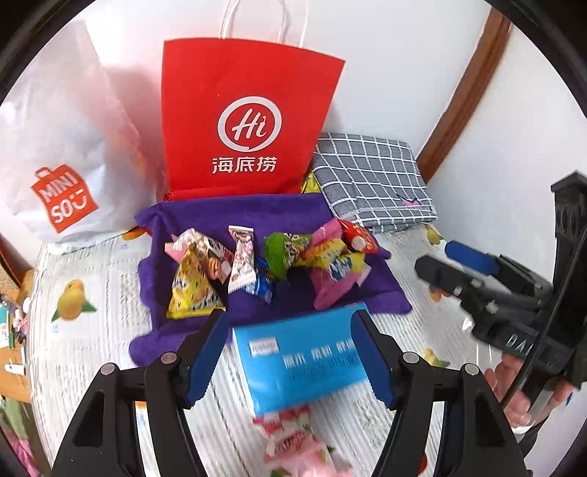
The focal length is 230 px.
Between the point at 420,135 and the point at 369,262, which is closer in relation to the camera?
the point at 369,262

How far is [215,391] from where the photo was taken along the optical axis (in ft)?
0.67

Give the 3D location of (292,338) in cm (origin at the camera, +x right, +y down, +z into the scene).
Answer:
(0.3, 7.9, 20.5)

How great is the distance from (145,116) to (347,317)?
415 mm

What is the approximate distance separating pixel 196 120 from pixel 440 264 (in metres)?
0.29

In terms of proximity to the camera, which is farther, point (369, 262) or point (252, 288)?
point (369, 262)

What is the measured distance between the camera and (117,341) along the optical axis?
0.648 ft

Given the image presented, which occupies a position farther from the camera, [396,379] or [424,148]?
[424,148]

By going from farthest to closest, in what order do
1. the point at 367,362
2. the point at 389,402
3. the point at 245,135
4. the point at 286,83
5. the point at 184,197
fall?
the point at 184,197
the point at 245,135
the point at 286,83
the point at 367,362
the point at 389,402

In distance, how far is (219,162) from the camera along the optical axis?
28.6cm

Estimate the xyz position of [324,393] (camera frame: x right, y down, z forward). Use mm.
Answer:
(34, 130, 182)

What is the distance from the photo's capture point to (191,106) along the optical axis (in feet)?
0.66

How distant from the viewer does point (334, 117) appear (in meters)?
0.40

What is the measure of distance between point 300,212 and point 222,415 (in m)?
0.32

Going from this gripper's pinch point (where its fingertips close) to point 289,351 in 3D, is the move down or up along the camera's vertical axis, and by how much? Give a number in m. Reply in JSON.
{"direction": "down", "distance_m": 0.055}

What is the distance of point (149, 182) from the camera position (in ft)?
0.90

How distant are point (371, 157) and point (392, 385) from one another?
503mm

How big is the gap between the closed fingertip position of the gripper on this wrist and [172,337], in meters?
0.14

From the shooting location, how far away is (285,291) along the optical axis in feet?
0.97

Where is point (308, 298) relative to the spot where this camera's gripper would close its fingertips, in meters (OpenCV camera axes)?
(0.026, 0.024, 0.166)

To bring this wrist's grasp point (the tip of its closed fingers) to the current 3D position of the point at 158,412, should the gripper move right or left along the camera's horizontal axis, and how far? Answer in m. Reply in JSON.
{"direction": "left", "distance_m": 0.038}

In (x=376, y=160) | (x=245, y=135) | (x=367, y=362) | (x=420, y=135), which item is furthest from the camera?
(x=420, y=135)

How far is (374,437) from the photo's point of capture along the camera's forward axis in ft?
0.65

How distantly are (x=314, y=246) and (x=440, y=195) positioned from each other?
21.74 inches

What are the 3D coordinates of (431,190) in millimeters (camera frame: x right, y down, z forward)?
(465, -209, 609)

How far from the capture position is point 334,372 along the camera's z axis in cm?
19.3

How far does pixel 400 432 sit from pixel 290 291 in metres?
0.26
